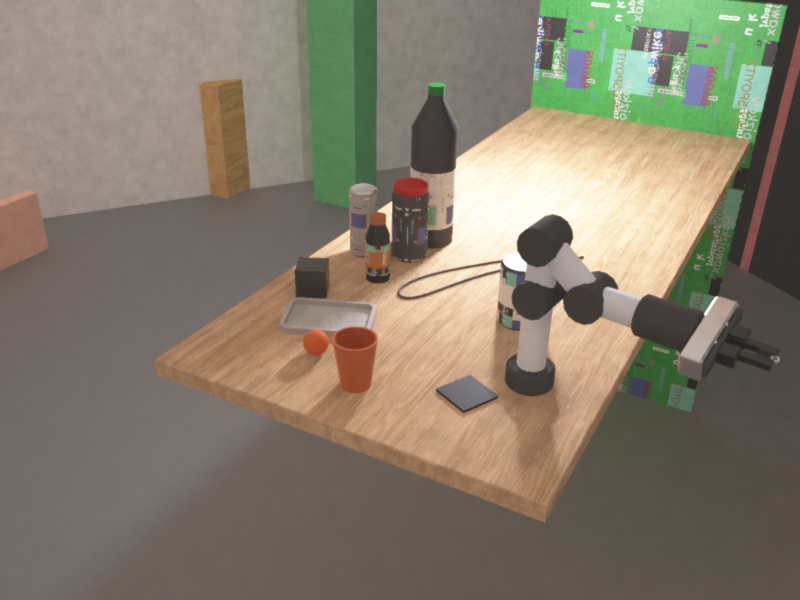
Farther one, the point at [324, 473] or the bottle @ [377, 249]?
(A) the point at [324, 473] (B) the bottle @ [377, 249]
(A) the point at [324, 473]
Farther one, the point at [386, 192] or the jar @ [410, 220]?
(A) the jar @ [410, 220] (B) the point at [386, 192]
(B) the point at [386, 192]
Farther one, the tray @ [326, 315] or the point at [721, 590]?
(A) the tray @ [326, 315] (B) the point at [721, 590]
(B) the point at [721, 590]
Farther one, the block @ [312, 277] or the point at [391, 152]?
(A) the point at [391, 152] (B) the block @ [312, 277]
(A) the point at [391, 152]
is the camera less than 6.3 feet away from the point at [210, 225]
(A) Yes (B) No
(B) No
